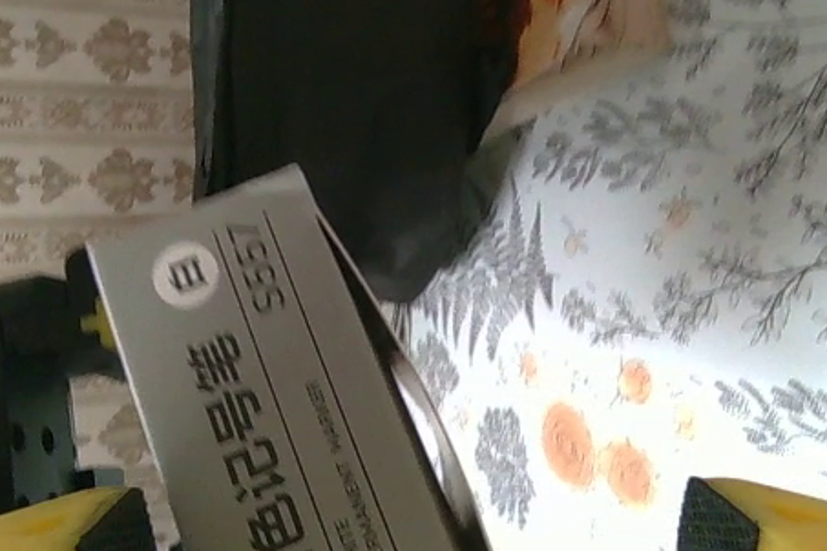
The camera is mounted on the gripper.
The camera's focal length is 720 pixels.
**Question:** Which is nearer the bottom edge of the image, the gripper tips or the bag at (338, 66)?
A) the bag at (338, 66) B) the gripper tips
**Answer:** B

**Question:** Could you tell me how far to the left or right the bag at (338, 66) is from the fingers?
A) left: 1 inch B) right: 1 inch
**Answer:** A

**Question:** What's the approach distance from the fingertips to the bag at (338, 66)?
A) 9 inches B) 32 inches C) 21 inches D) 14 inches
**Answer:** A

